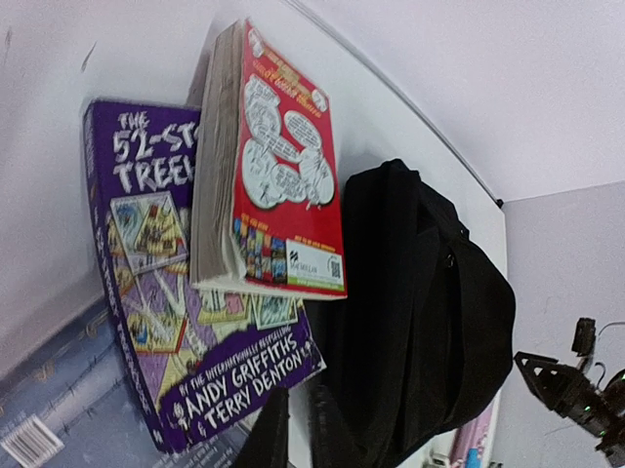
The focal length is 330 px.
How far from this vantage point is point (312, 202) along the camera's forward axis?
0.244 metres

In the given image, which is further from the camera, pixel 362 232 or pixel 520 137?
pixel 520 137

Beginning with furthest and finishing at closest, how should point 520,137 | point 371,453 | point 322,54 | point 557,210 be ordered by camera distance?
point 557,210, point 520,137, point 322,54, point 371,453

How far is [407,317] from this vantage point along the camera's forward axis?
251 mm

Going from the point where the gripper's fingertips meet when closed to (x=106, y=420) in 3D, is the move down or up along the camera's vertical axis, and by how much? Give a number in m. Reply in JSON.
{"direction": "down", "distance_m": 0.055}

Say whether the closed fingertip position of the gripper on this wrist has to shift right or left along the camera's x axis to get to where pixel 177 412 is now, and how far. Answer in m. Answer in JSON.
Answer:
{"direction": "left", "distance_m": 0.063}

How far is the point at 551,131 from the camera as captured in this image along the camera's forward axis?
0.512 metres

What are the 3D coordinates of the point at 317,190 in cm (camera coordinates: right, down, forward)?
(1.0, -2.8, 25.2)

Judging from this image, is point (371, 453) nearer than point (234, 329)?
No

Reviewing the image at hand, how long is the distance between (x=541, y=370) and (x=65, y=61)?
0.633m

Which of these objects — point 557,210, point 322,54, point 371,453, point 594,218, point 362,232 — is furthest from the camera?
point 557,210

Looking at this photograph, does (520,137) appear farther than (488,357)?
Yes

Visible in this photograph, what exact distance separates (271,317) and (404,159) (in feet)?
1.037

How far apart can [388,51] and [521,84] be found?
232mm

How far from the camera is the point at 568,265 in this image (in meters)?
0.673

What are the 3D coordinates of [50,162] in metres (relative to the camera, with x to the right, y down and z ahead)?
(-0.152, -0.039, 0.156)

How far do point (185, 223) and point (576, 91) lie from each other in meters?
0.614

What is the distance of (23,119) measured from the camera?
0.145m

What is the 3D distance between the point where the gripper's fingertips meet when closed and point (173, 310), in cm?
9.7

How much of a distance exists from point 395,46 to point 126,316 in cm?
46.2

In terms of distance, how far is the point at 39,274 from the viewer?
0.146 m

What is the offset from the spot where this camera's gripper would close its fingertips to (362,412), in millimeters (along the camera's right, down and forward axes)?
(43, 84, 123)

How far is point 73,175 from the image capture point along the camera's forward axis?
167 millimetres

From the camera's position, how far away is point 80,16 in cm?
17.0

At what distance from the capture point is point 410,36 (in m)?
0.394

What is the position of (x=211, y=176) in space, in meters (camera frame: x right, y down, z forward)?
(-0.054, -0.030, 0.189)

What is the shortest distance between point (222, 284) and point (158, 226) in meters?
0.047
